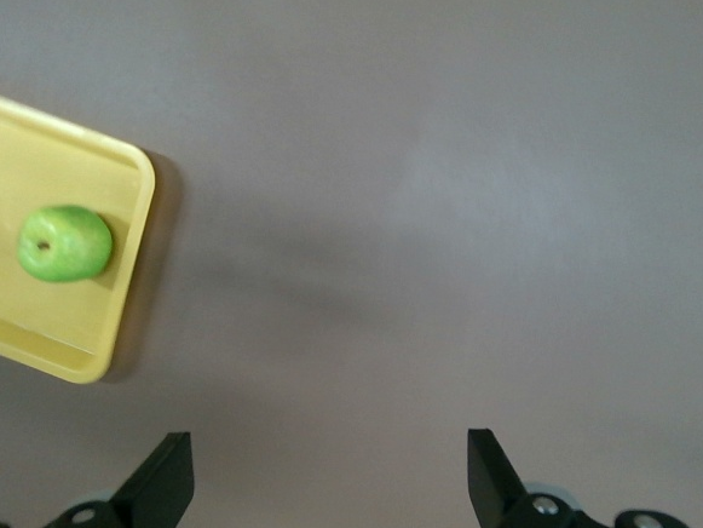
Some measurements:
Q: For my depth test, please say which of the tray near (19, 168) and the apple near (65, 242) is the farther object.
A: tray
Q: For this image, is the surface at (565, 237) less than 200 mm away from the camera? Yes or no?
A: No.
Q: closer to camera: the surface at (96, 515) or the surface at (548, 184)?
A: surface at (96, 515)
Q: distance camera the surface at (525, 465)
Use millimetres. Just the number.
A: 481
